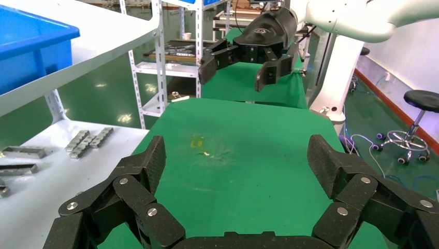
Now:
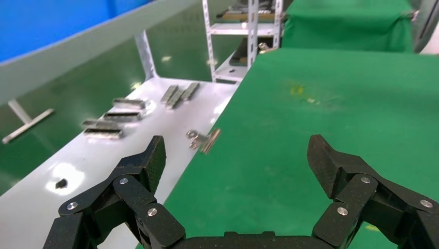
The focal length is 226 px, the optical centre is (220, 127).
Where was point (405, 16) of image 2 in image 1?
[298, 71]
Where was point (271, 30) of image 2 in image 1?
[193, 73]
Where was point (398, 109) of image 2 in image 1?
[275, 161]
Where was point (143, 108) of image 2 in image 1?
[41, 157]
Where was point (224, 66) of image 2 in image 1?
[153, 101]
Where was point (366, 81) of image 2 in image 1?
[255, 133]
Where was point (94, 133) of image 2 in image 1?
out of view
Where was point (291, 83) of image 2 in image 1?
[192, 135]
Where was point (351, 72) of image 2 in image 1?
[246, 125]
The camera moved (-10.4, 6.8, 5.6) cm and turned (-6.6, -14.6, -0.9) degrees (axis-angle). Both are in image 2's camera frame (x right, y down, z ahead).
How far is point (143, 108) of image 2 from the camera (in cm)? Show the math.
In image 1: (41, 157)
Lens distortion: small
With the camera's turn undone = (41, 157) rotated by (6.6, 14.6, 0.9) degrees = (121, 126)
Parallax in x = 121 - 143 = -22 px
Pixels from centre = 121 - 220 = -99 px
Depth = (focal length * move right - pixels from centre * move ahead) / parallax = (226 * (-10.4) - (-99) * 5.6) / (-22) = (-2350.4 - (-554.4)) / (-22) = -1796 / (-22) = 81.6 cm
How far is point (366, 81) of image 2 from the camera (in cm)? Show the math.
In image 1: (255, 133)
Lens distortion: small
With the camera's turn undone = (255, 133) rotated by (6.6, 14.6, 0.9) degrees = (318, 107)
Parallax in x = 318 - 366 = -48 px
Pixels from centre = 318 - 220 = 98 px
Depth = (focal length * move right - pixels from centre * move ahead) / parallax = (226 * (-10.4) - 98 * 5.6) / (-48) = (-2350.4 - 548.8) / (-48) = -2899.2 / (-48) = 60.4 cm
